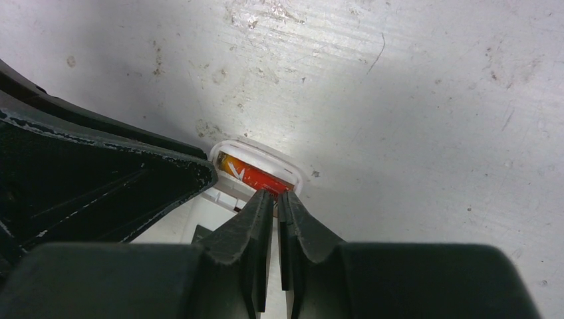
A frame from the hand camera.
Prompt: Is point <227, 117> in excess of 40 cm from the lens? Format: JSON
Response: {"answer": false}

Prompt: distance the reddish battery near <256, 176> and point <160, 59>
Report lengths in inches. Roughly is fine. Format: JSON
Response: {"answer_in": 3}

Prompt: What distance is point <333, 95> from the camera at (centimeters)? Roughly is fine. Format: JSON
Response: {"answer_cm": 15}

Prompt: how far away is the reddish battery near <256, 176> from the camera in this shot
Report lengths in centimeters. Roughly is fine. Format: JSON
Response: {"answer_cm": 16}

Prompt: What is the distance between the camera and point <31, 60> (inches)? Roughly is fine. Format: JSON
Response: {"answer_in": 7}

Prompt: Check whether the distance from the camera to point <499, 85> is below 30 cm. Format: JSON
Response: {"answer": true}

